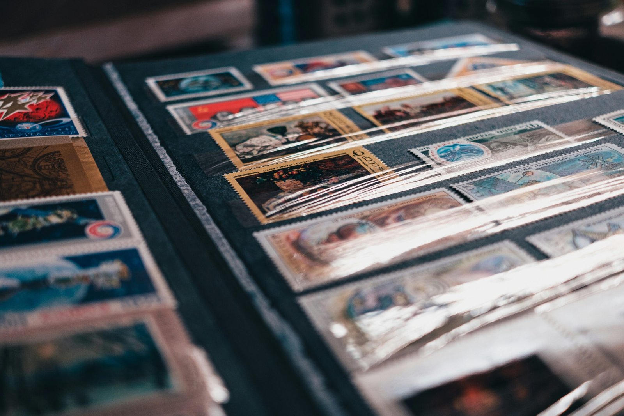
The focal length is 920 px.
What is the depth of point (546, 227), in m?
0.236
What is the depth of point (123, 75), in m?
0.328
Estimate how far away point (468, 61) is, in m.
0.345
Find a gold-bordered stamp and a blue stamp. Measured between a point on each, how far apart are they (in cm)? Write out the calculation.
Gold-bordered stamp: pixel (309, 183), depth ≈ 25.4 cm
Blue stamp: pixel (493, 146), depth ≈ 27.5 cm
Offset across the image ≈ 5.6 cm
Depth offset = 27.5 - 25.4 = 2.1 cm
Distance = √(offset across the image² + depth offset²) = √(5.6² + 2.1²) = 6.0 cm
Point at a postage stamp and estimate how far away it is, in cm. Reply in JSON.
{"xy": [399, 299], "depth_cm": 21.4}
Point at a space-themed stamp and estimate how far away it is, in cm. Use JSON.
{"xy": [338, 228], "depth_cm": 23.5}
